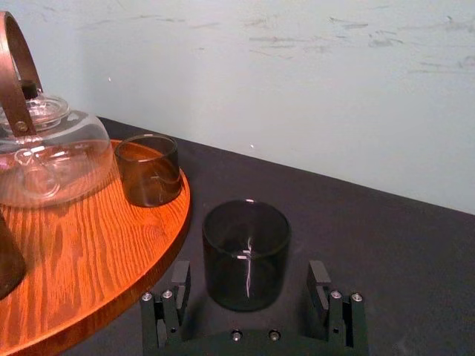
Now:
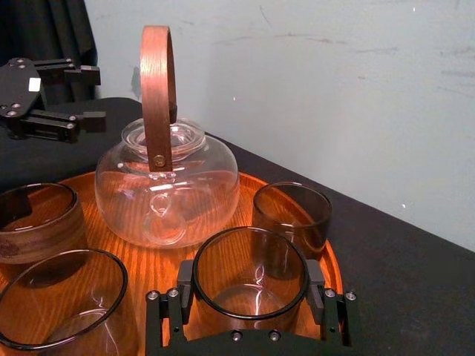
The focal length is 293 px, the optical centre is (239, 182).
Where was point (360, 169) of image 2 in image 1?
[217, 123]
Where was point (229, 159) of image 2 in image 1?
[96, 125]
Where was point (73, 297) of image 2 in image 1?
out of view
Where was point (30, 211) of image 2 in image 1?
out of view
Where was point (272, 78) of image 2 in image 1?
[136, 57]
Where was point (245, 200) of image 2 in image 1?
hidden
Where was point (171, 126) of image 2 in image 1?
[34, 101]
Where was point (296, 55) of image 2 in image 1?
[150, 34]
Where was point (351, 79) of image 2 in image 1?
[194, 50]
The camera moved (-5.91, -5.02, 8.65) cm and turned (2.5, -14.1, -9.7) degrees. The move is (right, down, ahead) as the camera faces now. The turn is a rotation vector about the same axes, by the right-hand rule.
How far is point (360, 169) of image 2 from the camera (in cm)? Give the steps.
Match in image 1: (217, 123)
Lens distortion: small
With the camera's turn undone = (217, 123) rotated by (-2.5, 14.1, 9.7) degrees = (299, 139)
Disparity in x = 299 - 360 = -61 px
Pixels from centre = 299 - 239 = 60 px
Depth = (focal length * move right - pixels from centre * move ahead) / disparity = (293 * (-5.91) - 60 * 8.65) / (-61) = (-1731.63 - 519) / (-61) = -2250.63 / (-61) = 36.9 cm
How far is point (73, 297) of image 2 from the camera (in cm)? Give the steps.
Match in image 1: out of view, so can't triangulate
Estimated depth ~ 20.6 cm
